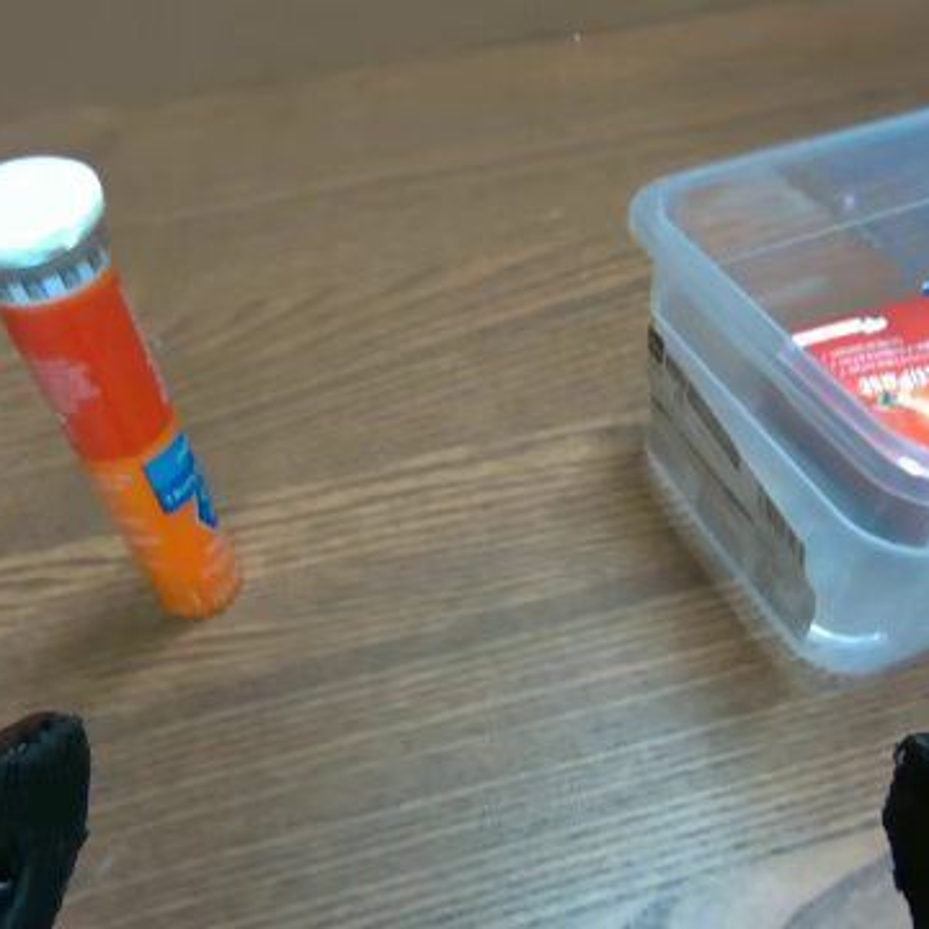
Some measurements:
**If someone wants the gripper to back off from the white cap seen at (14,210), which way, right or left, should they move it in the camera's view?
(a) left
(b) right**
(b)

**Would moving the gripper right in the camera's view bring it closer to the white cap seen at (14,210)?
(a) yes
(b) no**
(b)

